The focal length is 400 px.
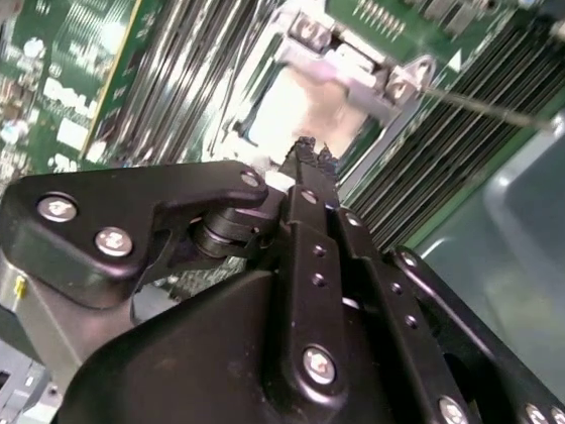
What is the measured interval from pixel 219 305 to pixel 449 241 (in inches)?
6.42

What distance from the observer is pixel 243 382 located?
0.206 feet

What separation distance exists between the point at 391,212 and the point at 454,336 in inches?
4.41

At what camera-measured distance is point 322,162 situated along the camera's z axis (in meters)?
0.153

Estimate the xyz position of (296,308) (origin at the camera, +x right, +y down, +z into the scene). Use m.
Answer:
(0.002, 0.017, 0.072)

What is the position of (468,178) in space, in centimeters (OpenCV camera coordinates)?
(9.1, -1.7, 19.6)

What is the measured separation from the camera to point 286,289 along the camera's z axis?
0.078 meters

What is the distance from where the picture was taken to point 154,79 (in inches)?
6.79

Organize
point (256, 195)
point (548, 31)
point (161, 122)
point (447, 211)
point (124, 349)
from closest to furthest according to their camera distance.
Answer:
point (124, 349)
point (256, 195)
point (548, 31)
point (161, 122)
point (447, 211)

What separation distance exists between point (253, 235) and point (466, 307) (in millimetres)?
62

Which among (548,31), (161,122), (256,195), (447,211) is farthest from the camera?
(447,211)

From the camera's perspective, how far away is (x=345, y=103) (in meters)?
0.172

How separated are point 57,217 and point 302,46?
12.4 centimetres

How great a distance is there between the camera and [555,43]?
15.0cm

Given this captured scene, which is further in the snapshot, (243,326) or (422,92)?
(422,92)

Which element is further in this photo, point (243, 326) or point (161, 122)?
point (161, 122)

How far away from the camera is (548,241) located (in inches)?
6.21

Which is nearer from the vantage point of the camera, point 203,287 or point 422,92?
point 422,92

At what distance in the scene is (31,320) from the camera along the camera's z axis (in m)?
0.070

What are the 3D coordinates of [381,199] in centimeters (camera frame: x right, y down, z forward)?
(5.0, -0.7, 20.5)

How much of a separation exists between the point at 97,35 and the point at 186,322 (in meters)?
0.151

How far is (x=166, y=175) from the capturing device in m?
0.096

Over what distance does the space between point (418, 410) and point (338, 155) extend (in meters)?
0.134
